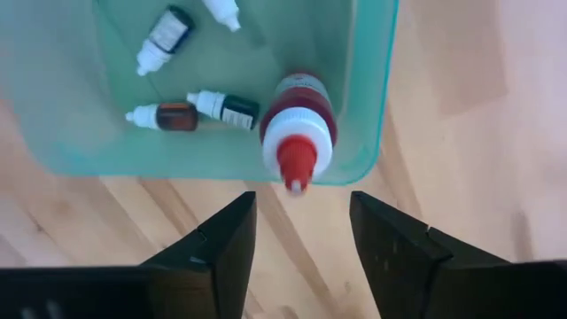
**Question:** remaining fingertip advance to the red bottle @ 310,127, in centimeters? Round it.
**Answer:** 2cm from the fingertips.

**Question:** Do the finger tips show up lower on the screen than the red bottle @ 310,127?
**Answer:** Yes.

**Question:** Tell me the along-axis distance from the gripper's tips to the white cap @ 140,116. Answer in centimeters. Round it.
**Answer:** 10cm.

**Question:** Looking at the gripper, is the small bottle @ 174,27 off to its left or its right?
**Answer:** Left, as far as I can tell.

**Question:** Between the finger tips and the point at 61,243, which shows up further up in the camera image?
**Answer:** The finger tips are further up in the camera image.

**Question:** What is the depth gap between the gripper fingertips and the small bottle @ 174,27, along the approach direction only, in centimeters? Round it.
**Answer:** Approximately 9cm.

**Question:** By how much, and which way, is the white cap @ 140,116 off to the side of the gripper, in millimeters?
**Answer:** I'd say 109mm to the left.

